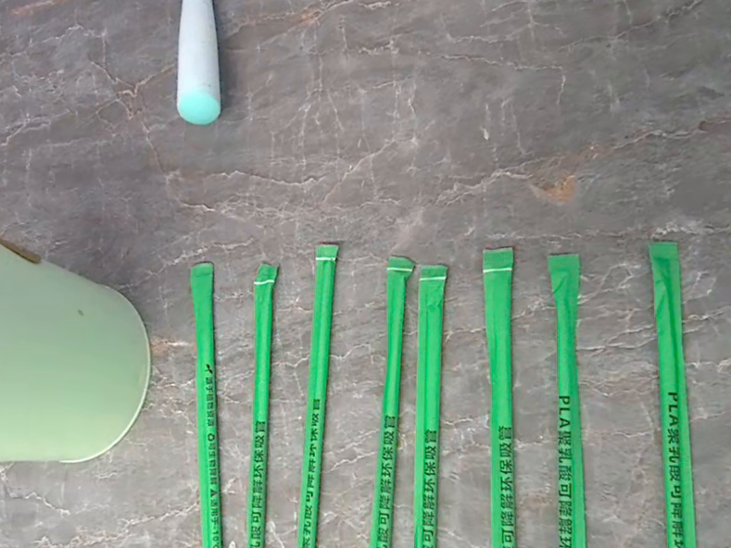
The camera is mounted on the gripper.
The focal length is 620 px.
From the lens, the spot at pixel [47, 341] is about 28.5 cm away.
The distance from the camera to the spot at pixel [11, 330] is 26.5 cm.
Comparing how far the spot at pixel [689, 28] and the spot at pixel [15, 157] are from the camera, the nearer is the spot at pixel [689, 28].
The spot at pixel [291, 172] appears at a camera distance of 37.3 cm.
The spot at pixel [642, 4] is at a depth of 35.2 cm.
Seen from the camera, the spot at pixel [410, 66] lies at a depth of 37.3 cm.
